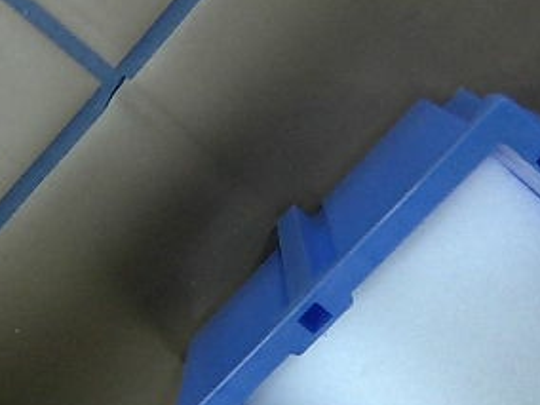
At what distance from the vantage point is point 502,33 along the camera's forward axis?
0.436 metres

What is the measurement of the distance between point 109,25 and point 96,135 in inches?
2.21

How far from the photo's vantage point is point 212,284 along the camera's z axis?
0.464 metres

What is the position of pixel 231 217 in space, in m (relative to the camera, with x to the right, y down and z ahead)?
(-0.020, 0.008, 0.456)

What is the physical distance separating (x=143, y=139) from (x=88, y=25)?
0.063m

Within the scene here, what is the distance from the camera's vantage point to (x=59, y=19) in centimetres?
43.1

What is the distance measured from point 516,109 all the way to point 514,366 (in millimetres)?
185

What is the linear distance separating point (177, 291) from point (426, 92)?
162 mm

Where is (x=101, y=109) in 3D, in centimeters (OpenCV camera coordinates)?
(-8.5, -4.7, 44.1)

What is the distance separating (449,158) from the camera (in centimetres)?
30.9

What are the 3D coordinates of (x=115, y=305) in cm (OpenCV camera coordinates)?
(-8.3, 5.5, 46.6)

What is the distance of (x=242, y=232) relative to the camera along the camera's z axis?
0.458 metres

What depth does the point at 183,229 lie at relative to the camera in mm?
457

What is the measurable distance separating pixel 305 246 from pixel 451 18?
0.453 ft

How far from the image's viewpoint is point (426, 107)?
0.427 metres

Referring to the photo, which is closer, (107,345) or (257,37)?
(257,37)

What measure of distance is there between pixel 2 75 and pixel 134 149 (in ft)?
0.252

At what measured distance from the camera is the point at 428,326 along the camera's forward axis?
440 millimetres

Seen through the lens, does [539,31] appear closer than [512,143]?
No

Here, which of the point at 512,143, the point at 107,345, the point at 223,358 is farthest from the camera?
the point at 107,345

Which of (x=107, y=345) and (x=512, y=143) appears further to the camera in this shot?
(x=107, y=345)

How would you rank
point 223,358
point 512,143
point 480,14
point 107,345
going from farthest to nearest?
1. point 107,345
2. point 480,14
3. point 223,358
4. point 512,143

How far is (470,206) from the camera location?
428 millimetres
